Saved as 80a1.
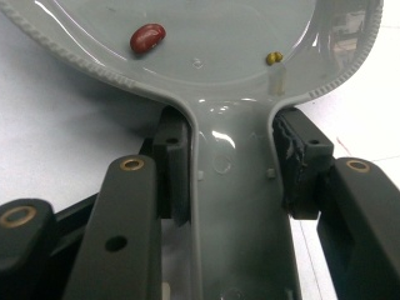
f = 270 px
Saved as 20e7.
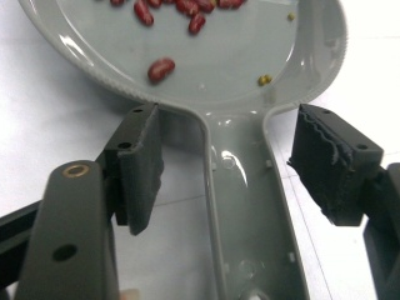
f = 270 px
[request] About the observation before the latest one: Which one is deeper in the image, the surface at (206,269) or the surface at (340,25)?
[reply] the surface at (340,25)
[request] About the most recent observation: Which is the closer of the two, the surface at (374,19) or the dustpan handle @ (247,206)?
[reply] the dustpan handle @ (247,206)
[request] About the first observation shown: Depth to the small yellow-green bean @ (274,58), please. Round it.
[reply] approximately 4 inches
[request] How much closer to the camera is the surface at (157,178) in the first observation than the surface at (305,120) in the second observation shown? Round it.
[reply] 1 inch
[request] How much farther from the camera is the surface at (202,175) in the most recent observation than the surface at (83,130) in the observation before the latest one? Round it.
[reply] 1 inch
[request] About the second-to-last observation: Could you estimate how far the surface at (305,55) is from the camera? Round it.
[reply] approximately 4 inches
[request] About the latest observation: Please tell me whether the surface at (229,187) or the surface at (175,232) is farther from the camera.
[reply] the surface at (175,232)
